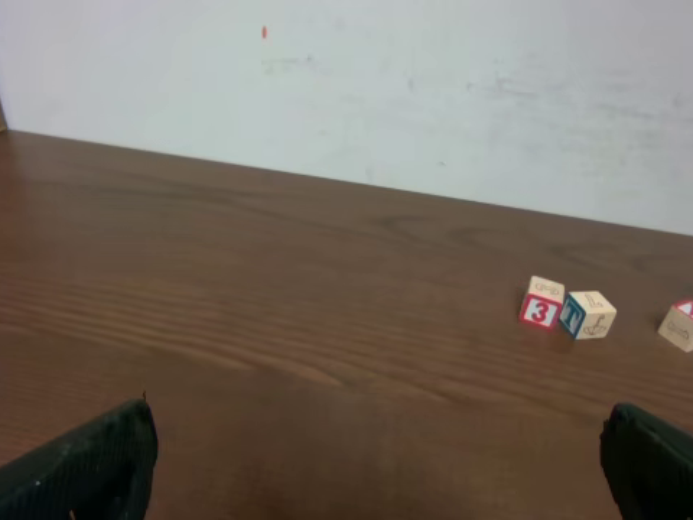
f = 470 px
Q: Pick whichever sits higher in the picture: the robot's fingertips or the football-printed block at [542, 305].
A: the football-printed block at [542, 305]
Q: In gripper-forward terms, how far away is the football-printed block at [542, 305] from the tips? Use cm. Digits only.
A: 26.3
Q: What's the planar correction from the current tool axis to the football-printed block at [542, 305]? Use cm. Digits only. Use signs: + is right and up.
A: +13.5, -13.3
